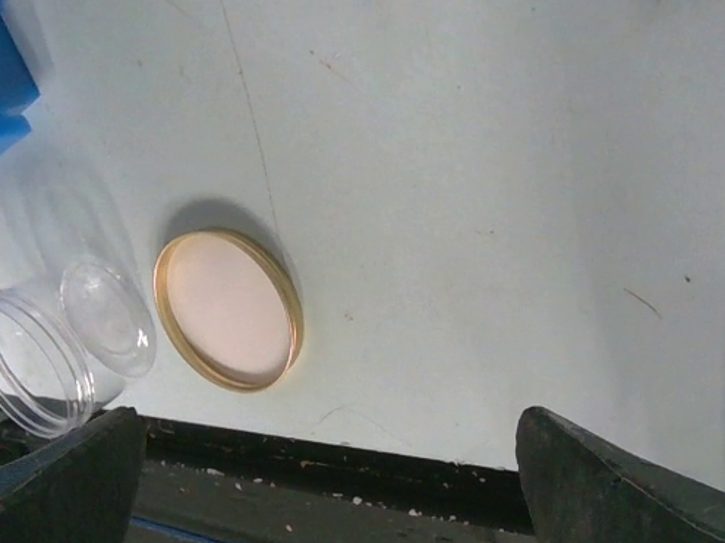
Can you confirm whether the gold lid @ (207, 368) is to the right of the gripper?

No.

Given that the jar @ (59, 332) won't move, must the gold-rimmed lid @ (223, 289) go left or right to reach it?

Left.

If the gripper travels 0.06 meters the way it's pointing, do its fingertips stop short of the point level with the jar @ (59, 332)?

Yes.

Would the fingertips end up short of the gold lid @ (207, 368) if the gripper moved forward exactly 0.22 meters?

No.

